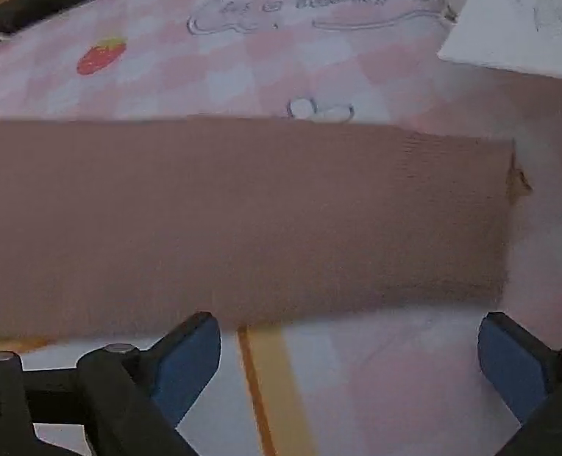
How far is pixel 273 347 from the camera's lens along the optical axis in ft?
0.570

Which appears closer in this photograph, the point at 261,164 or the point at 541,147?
the point at 541,147

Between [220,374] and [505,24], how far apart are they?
6.29 inches

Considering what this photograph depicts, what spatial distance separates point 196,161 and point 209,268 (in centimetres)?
5.9

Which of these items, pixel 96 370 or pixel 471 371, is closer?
pixel 96 370

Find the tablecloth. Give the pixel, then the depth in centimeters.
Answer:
[289,12], 30.4 centimeters

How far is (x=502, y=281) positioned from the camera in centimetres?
16.4

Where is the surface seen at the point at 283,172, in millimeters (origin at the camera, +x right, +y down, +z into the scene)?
(1, -22, 217)

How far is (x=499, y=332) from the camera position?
112 millimetres

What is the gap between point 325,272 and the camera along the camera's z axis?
0.182 metres

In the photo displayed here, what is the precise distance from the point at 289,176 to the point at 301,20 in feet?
0.412

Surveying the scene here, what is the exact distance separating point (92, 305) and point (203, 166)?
7.5 cm

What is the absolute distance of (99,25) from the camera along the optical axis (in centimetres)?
37.0

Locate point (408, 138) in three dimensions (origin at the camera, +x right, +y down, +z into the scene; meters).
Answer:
(0.050, -0.036, 0.212)

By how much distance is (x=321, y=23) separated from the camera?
0.940ft

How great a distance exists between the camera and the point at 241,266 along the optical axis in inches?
7.59

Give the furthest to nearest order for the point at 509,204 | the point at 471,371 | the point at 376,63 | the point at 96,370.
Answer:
the point at 376,63
the point at 509,204
the point at 471,371
the point at 96,370

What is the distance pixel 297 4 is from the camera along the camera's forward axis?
0.308 meters
